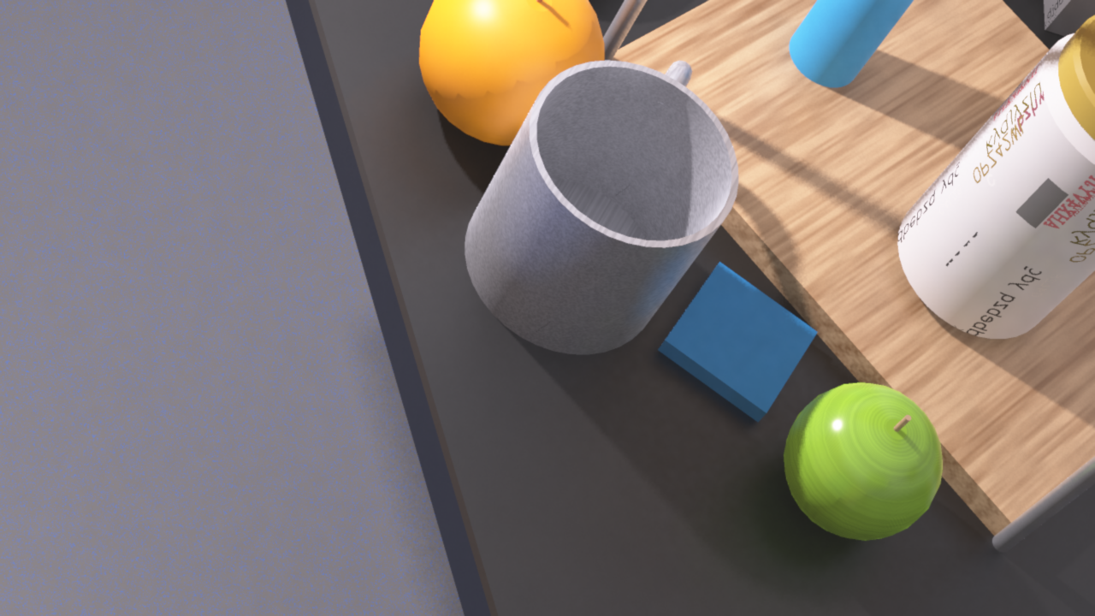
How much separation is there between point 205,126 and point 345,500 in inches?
14.97

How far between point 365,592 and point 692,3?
0.792 m

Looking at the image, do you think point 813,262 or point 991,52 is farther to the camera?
point 991,52

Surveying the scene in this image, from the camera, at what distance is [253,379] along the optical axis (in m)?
1.681

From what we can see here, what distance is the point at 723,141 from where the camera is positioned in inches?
31.51

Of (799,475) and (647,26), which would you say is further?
(647,26)

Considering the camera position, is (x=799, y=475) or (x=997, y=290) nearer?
(x=799, y=475)

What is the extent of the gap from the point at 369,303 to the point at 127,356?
22.3 cm

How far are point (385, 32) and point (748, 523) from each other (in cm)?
27.0

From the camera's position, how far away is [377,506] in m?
1.659

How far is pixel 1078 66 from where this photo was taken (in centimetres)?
77.6

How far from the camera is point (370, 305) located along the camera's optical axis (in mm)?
1756

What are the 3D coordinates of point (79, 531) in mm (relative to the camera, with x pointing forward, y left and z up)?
(1563, 368, -176)

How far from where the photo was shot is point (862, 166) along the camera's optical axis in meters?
0.918

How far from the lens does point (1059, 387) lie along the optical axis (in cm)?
89.0

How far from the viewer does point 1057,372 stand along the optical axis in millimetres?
894

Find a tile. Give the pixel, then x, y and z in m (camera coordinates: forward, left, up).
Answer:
(738, 341), at (0.851, -0.082, -0.014)

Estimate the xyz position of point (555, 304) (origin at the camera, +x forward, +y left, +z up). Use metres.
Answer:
(0.801, -0.003, 0.002)
